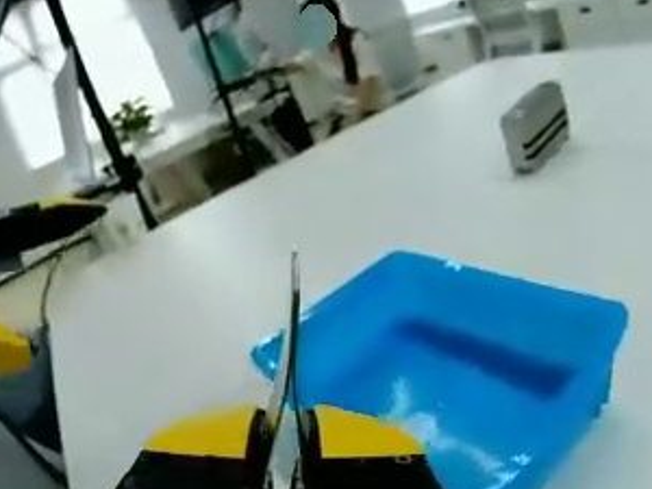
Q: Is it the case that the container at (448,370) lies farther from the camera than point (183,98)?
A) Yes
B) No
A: B)
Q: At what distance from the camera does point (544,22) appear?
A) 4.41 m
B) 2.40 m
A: B)
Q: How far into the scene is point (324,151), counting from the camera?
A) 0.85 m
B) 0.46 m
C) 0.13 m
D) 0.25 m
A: A)
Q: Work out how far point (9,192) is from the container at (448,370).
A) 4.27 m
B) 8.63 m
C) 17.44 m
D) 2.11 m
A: A)
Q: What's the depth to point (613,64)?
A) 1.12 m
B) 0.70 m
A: B)
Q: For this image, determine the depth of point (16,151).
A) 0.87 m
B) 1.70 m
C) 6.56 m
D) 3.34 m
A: D)
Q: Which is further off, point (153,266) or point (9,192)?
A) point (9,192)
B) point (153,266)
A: A)
